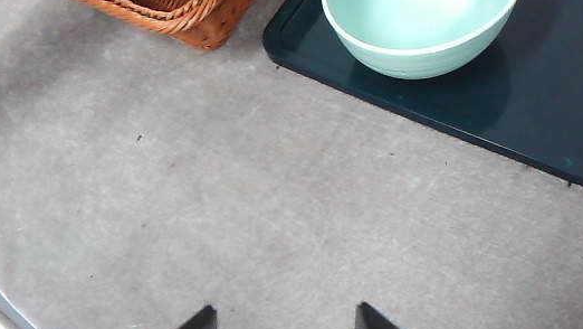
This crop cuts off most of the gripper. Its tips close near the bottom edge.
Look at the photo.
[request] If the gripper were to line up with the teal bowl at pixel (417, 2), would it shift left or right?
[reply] Confirmed: right.
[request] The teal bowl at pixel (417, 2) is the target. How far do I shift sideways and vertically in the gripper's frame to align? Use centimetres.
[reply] It's 9.6 cm right and 7.2 cm up.
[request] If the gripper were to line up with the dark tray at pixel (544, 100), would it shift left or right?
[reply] Confirmed: right.
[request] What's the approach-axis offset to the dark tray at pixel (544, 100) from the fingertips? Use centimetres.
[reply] 20.9 cm along the approach axis.
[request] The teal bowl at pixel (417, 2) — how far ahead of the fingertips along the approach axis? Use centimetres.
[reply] That'd be 28.7 cm.
